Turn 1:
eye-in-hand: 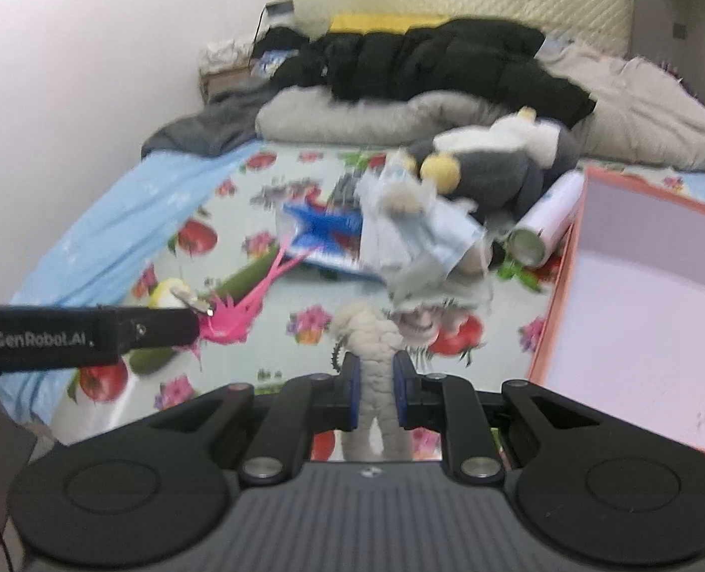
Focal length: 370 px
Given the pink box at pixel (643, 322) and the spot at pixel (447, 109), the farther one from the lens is the spot at pixel (447, 109).
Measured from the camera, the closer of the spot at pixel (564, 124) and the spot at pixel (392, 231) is the spot at pixel (392, 231).
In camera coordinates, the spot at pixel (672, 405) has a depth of 25.3 centimeters.
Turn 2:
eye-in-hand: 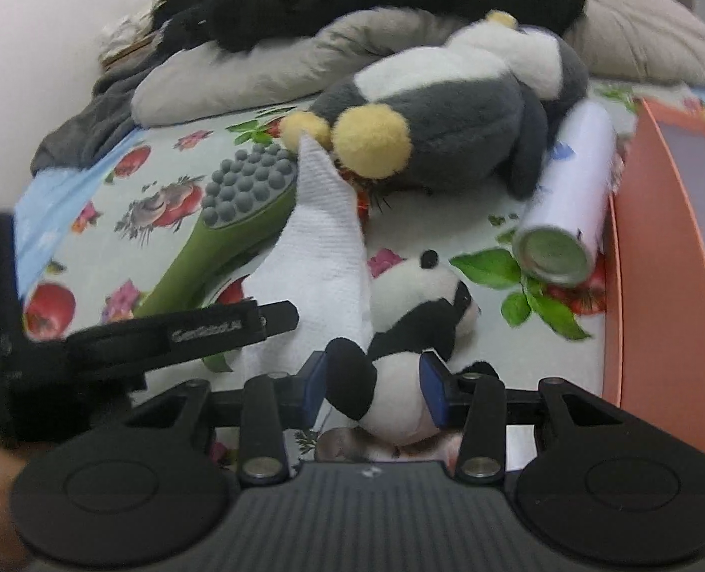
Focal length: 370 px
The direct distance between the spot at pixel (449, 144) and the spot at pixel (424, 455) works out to 18.8 centimeters.
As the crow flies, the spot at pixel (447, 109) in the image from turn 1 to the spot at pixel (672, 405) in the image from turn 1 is 61.5 centimeters.
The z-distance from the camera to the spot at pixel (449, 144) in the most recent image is 21.7 centimeters.
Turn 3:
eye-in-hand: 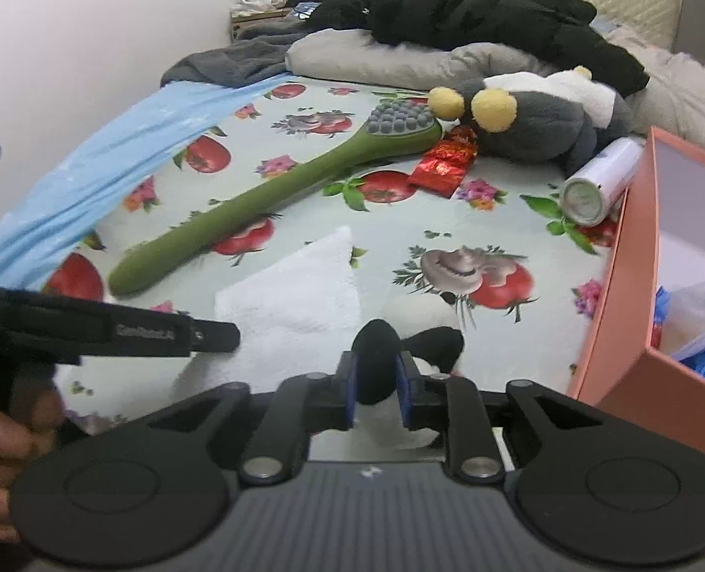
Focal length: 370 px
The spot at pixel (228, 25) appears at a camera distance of 150.9 centimeters.
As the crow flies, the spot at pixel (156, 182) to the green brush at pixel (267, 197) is 14.6 centimeters.
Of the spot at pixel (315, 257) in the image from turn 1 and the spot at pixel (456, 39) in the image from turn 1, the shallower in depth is the spot at pixel (315, 257) in the image from turn 1.
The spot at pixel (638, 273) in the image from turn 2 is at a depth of 16.6 centimeters.
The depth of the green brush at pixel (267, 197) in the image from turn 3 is 37.8 centimeters.
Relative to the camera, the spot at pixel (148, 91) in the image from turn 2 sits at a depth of 51.9 centimeters.
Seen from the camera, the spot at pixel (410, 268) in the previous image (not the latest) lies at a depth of 20.7 centimeters.
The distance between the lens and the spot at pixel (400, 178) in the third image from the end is 49.2 centimeters.
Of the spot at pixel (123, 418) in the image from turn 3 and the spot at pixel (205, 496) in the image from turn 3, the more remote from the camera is the spot at pixel (123, 418) in the image from turn 3.
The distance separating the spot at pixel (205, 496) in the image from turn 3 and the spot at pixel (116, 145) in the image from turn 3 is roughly 73.5 centimeters.
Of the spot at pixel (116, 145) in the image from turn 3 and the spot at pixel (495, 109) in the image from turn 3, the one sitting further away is the spot at pixel (116, 145) in the image from turn 3.
